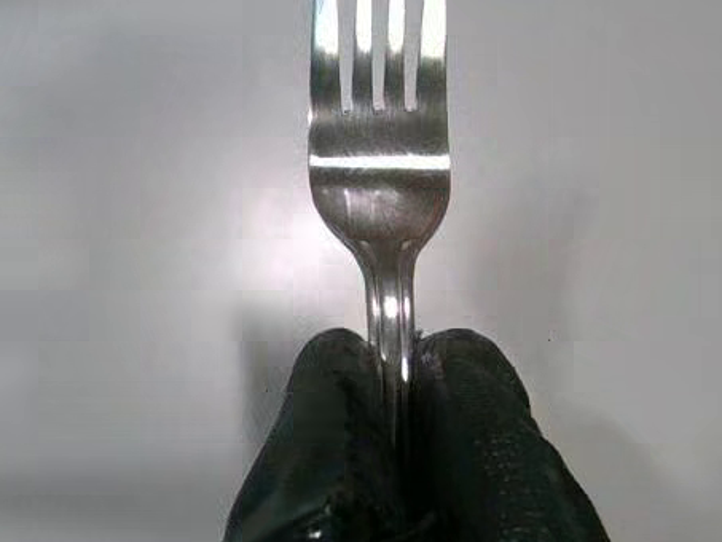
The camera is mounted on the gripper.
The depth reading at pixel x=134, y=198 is 7 inches.
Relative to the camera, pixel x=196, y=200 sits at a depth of 7 inches.
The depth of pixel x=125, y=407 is 6 inches.
